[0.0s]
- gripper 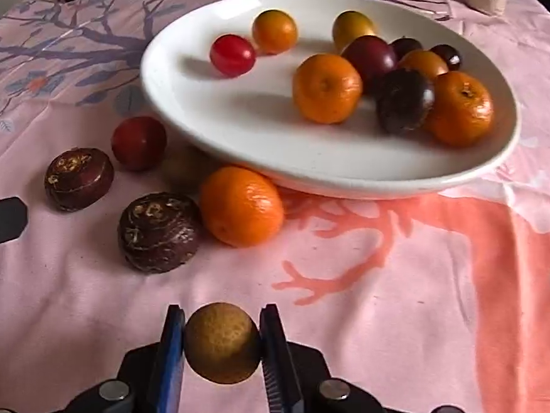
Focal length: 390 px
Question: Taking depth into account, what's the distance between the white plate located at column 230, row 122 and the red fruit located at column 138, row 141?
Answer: 58 mm

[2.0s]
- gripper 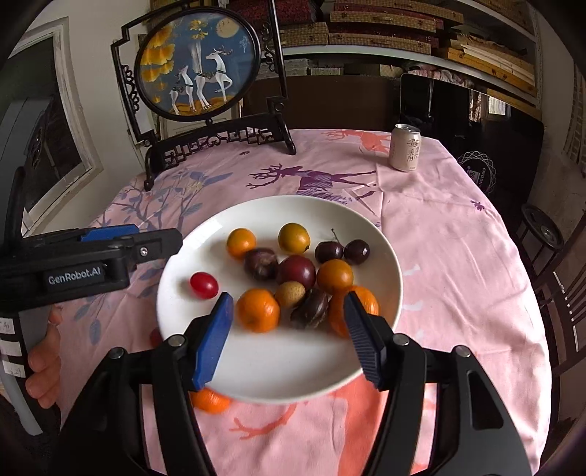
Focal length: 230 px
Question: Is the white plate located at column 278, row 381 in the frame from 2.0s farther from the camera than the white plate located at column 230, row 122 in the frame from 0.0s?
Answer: no

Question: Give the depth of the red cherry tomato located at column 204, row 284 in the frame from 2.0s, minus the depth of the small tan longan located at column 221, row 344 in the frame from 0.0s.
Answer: 116 mm

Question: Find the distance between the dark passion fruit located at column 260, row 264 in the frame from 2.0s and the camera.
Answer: 238 mm

